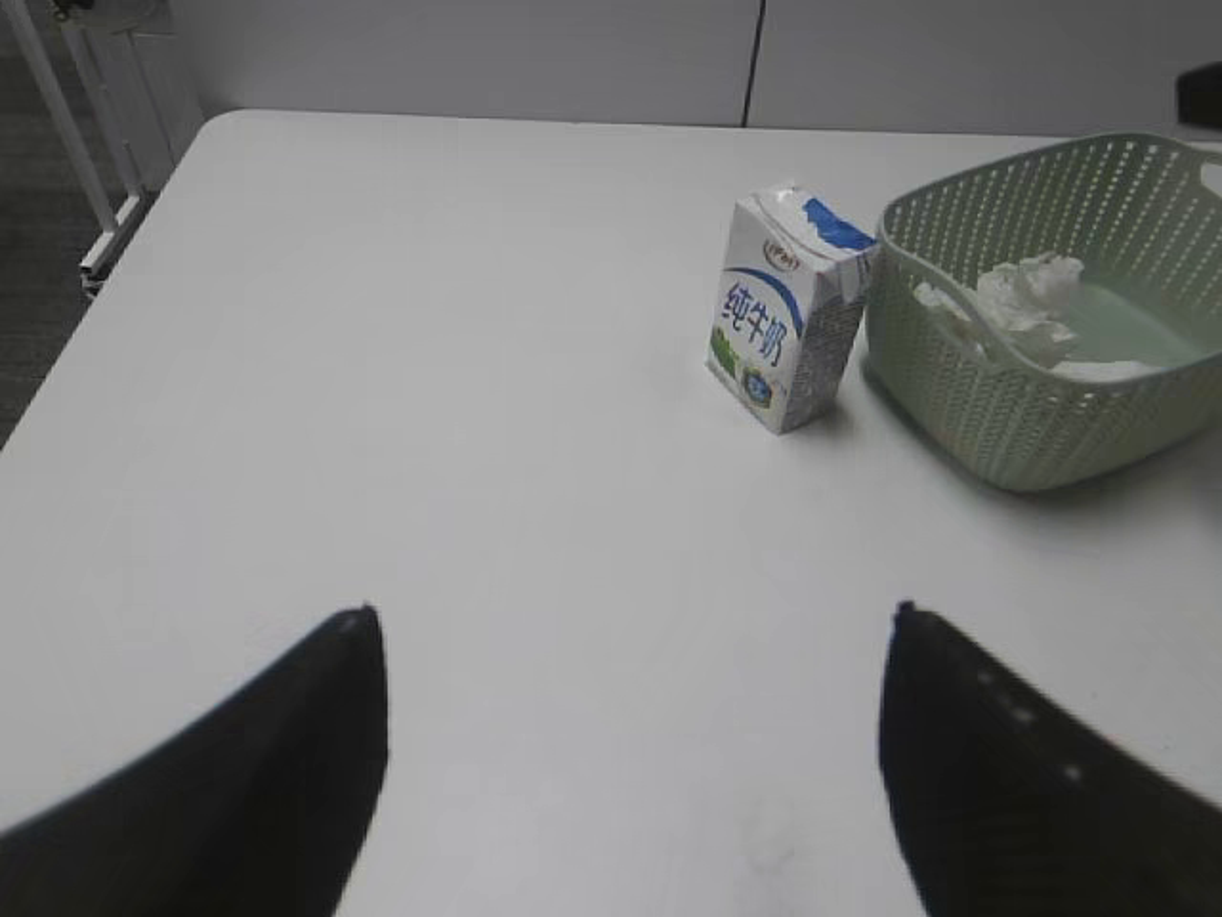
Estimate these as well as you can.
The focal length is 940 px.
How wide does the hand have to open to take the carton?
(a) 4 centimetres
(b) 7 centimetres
(b)
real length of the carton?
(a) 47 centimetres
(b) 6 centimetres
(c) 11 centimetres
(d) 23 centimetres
(c)
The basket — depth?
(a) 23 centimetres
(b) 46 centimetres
(b)
